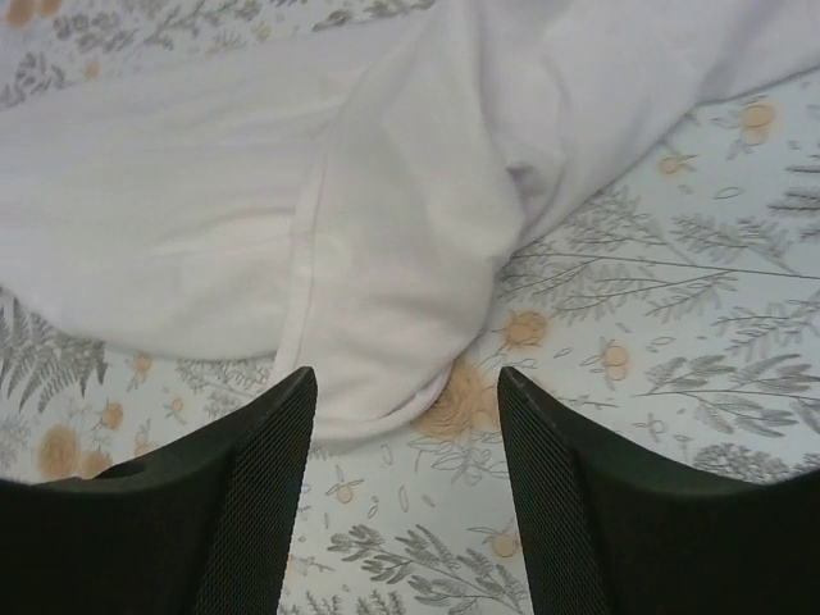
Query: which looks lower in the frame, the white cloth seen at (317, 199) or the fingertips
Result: The fingertips
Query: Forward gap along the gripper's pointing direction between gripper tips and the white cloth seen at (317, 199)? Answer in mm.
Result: 155 mm
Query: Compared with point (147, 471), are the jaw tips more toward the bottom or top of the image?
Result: Top
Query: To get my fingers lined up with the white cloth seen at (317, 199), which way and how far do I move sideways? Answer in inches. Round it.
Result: Left: 2 in
